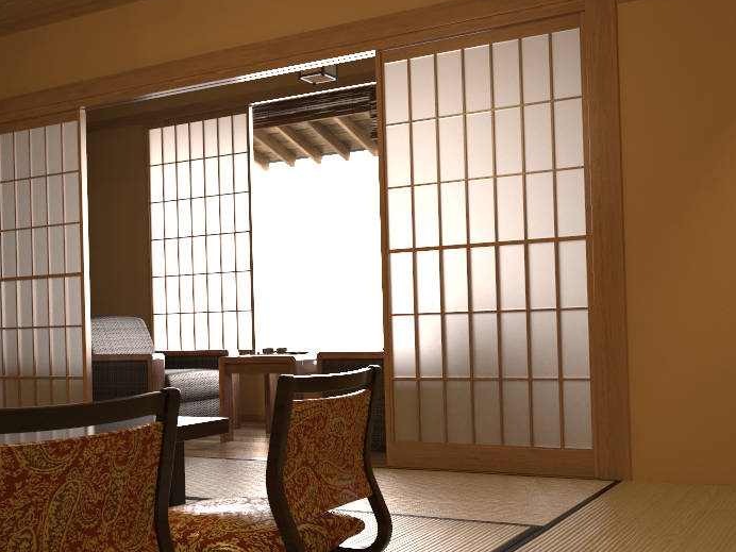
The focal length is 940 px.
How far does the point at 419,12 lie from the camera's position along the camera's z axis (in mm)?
4322

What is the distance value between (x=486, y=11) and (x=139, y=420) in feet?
7.59

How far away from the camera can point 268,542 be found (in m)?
2.32

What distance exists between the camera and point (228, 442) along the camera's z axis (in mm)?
5416

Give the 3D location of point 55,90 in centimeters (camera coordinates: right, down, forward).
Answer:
(-179, -106, 540)

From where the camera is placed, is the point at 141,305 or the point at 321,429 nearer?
the point at 321,429

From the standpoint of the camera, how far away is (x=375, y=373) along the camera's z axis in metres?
2.61

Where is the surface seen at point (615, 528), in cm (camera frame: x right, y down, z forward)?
(78, 79, 295)

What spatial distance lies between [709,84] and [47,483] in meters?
3.06

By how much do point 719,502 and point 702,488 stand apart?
0.90 ft

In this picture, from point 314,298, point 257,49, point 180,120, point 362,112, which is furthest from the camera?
point 314,298

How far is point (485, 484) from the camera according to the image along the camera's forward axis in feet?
12.5

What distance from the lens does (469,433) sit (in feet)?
21.4

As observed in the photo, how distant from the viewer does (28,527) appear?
156 cm

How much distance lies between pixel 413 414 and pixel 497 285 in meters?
2.68

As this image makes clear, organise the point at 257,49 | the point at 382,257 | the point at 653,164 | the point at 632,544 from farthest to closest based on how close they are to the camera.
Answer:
the point at 257,49
the point at 382,257
the point at 653,164
the point at 632,544

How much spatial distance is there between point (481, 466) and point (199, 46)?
2582mm

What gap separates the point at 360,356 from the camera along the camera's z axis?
15.8 feet

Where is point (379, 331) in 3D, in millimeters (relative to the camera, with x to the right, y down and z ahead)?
(153, 774, 13140)

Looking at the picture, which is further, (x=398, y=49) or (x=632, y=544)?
(x=398, y=49)

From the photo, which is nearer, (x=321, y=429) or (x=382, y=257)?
(x=321, y=429)

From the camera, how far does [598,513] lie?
10.5 ft

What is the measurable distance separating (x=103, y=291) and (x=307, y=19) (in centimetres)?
364
